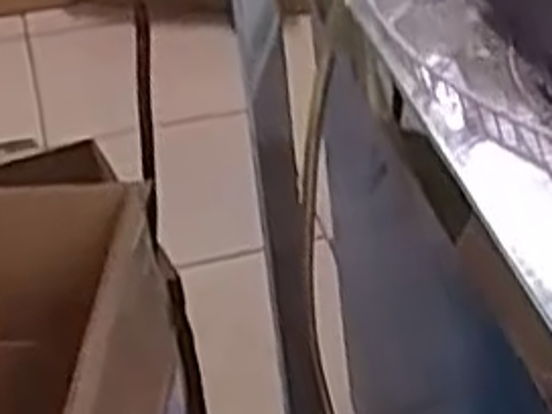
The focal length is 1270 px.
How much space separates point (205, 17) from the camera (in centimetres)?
207.3

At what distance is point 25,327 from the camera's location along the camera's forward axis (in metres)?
0.94

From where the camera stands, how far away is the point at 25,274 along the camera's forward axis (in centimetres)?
89.2

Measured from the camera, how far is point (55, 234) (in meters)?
0.86

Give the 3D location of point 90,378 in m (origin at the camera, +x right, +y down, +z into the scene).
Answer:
(-0.103, 0.097, 0.731)

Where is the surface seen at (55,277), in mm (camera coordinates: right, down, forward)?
(-149, 48, 892)

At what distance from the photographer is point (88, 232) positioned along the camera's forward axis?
0.85m

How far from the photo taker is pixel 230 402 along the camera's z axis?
1474mm

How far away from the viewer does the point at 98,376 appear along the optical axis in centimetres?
74.0

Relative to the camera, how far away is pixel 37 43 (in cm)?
231.0

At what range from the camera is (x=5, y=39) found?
2259mm

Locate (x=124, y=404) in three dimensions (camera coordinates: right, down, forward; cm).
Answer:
(-8.9, 11.8, 77.3)
